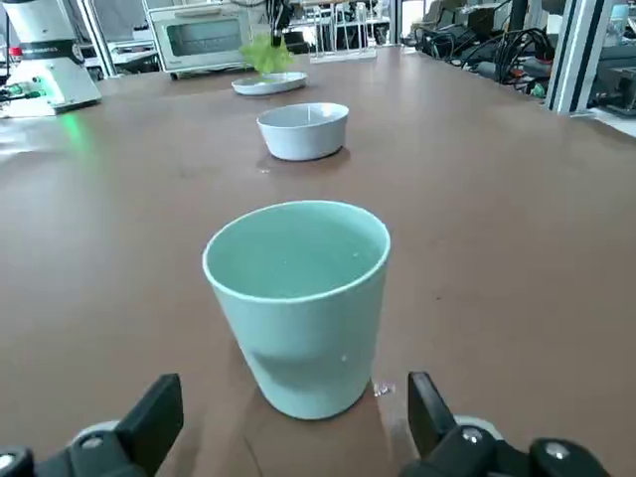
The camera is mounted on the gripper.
<question>Of the two, the pale mint-green cylindrical cup and point [242, 189], which is closest to the camera? Use a full sentence. (Use NOT_FOUND if it's out of view.)</question>
<answer>Of the pale mint-green cylindrical cup and point [242, 189], the camera is closer to the pale mint-green cylindrical cup.</answer>
<question>If I'm looking through this camera, how far away is point [281, 199]? Tell me briefly.</question>
<answer>Measured from the camera, point [281, 199] is 39.1cm away.</answer>
<question>Which sits closer to the camera, point [561, 347] or point [213, 254], in this frame? Use a full sentence.</question>
<answer>Of point [213, 254] and point [561, 347], the one nearer the lens is point [213, 254].</answer>
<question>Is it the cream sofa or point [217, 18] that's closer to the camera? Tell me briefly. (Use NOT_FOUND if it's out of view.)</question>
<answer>NOT_FOUND</answer>
